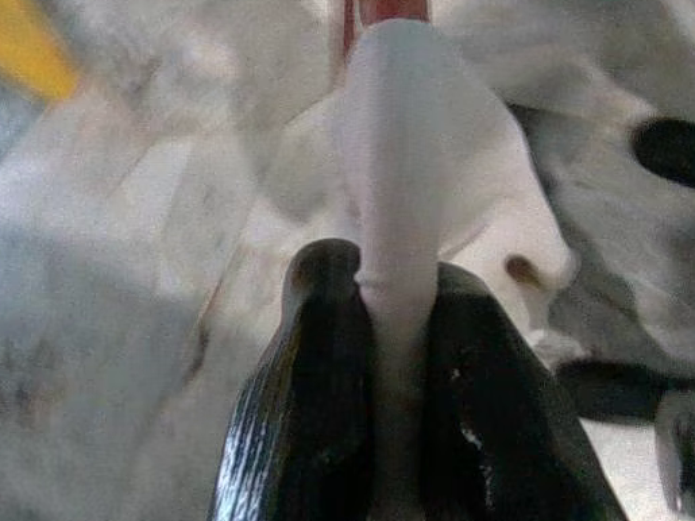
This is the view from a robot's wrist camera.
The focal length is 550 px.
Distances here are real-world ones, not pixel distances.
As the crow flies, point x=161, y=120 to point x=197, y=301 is 28.7 cm.
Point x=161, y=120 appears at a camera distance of 82.2 cm.
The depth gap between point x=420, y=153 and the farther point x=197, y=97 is 74.0 cm.
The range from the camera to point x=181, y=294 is 78.0 cm.
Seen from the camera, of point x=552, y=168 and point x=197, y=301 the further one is point x=197, y=301.
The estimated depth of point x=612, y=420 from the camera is 60.6 cm.
